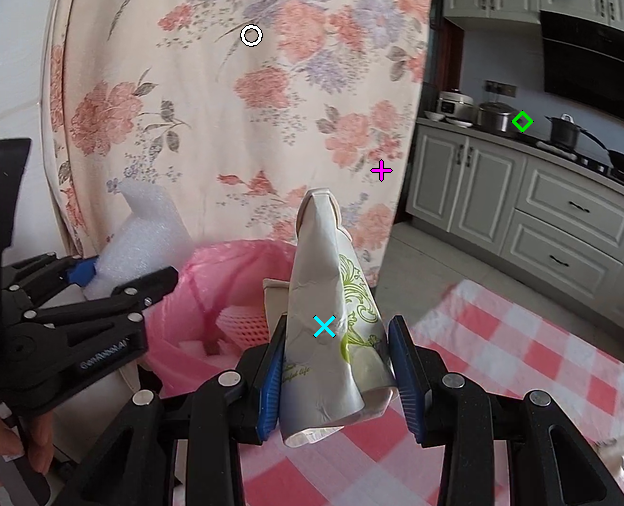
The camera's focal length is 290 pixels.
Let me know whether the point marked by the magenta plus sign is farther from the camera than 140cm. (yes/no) no
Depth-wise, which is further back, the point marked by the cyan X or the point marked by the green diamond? the point marked by the green diamond
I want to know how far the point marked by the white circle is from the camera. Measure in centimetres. about 33.2cm
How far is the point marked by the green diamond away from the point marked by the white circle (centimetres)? about 199.8cm
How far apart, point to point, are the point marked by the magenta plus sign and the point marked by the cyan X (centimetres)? about 56.2cm
